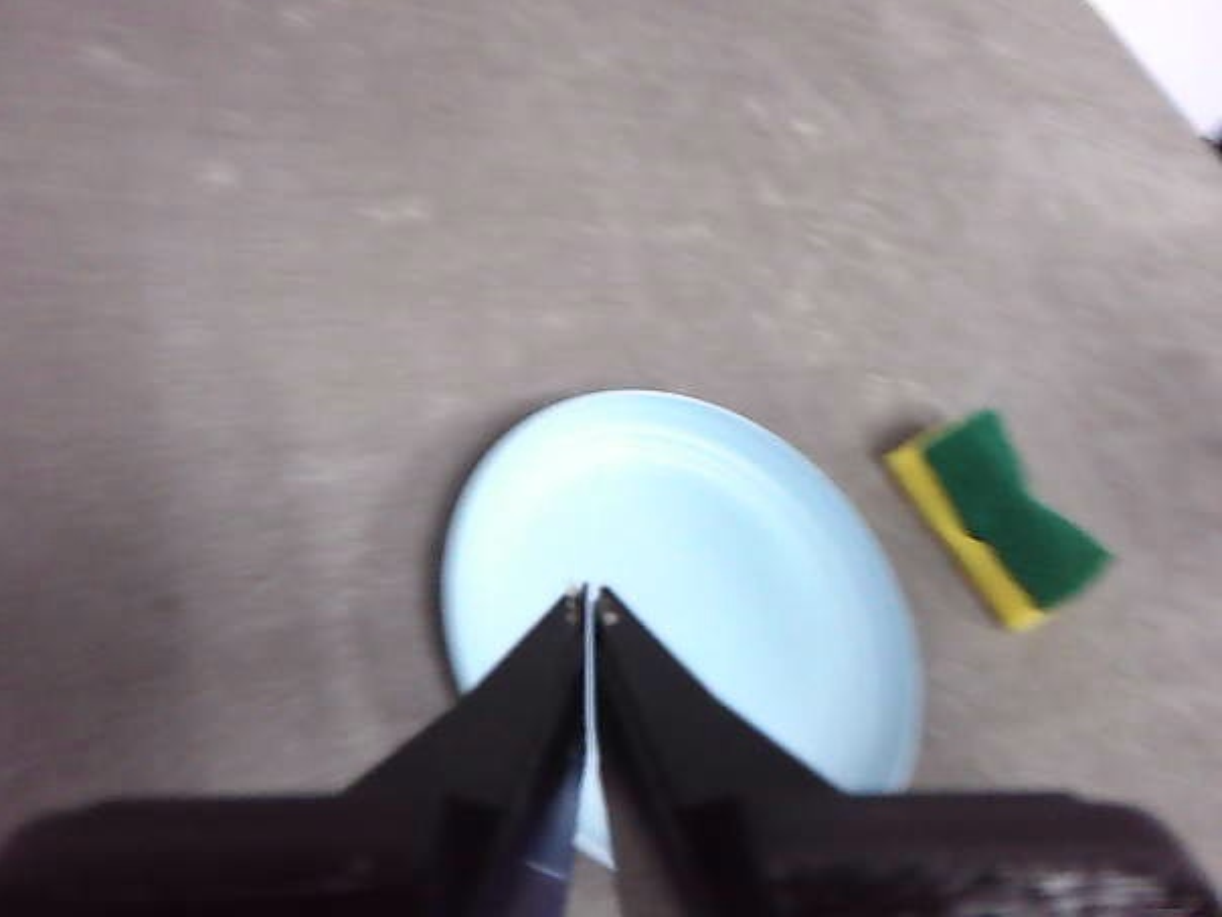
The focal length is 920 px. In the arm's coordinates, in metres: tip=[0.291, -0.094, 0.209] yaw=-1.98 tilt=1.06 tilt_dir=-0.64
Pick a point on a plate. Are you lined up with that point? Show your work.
Plate: pixel (717, 575)
Going straight down, the gripper lands at: (347, 898)
Offset right in the picture ≈ 0.134 m
Offset up in the picture ≈ 0.132 m
Picture right, in the arm's axes = (cos(yaw), sin(yaw)) = (cos(-1.98), sin(-1.98)) = (-0.398, -0.917)
Picture up, in the arm's axes = (-sin(yaw), cos(yaw)) = (0.917, -0.398)
Move = offset right × picture right + offset up × picture up = 0.134 × (-0.398, -0.917) + 0.132 × (0.917, -0.398) = (0.068, -0.175) m
New position = tip + move = (0.291, -0.094) + (0.068, -0.175) = (0.359, -0.269) m
Length of the move = √(0.068² + (-0.175)²) = 0.188 m
Lined up (within 0.02 m)? 0.188 ≥ 0.02, so no
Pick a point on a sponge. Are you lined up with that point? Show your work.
Sponge: pixel (1000, 515)
Going straight down, the gripper lands at: (347, 898)
Offset right in the picture ≈ 0.288 m
Offset up in the picture ≈ 0.187 m
Picture right, in the arm's axes = (cos(yaw), sin(yaw)) = (cos(-1.98), sin(-1.98)) = (-0.398, -0.917)
Picture up, in the arm's axes = (-sin(yaw), cos(yaw)) = (0.917, -0.398)
Move = offset right × picture right + offset up × picture up = 0.288 × (-0.398, -0.917) + 0.187 × (0.917, -0.398) = (0.057, -0.339) m
New position = tip + move = (0.291, -0.094) + (0.057, -0.339) = (0.348, -0.433) m
Length of the move = √(0.057² + (-0.339)²) = 0.344 m
Lined up (within 0.02 m)? 0.344 ≥ 0.02, so no
